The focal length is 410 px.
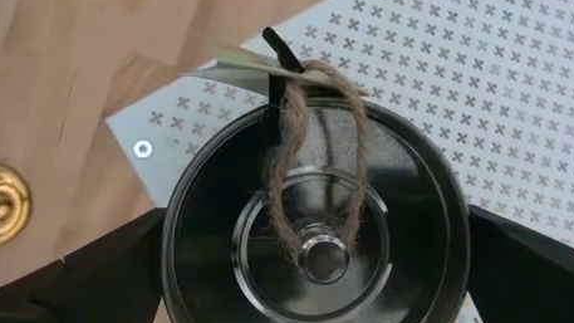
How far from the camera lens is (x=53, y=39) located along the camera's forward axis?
33.0cm

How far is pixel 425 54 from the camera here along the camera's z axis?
23.8 cm

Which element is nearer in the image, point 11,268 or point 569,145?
point 569,145

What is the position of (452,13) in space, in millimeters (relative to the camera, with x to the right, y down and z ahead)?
(98, -88, 242)

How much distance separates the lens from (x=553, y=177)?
9.88 inches

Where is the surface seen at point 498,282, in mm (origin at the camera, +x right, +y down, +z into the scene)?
(45, 26, 88)

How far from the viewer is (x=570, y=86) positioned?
0.836 ft

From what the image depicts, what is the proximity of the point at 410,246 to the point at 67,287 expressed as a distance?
74mm

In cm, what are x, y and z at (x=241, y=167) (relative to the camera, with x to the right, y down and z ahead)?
(-1.1, 0.1, 9.7)

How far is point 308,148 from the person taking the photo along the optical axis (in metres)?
0.097

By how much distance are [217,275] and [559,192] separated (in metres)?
0.239

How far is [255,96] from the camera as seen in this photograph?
219mm

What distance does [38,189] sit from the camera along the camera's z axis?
32.6 cm

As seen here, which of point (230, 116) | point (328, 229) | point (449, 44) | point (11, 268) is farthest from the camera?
point (11, 268)

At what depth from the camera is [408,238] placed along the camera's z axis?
3.92 inches

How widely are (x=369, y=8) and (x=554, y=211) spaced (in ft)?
0.541

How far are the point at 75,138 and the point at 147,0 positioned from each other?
13.2cm

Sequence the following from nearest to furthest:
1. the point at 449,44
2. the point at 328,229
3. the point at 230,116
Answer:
the point at 328,229, the point at 230,116, the point at 449,44

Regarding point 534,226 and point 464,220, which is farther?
point 534,226

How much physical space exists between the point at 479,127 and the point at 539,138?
0.132 ft

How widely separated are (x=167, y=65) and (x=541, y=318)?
1.072 feet

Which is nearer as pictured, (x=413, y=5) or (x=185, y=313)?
(x=185, y=313)

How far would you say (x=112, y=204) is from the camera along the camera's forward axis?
1.102ft
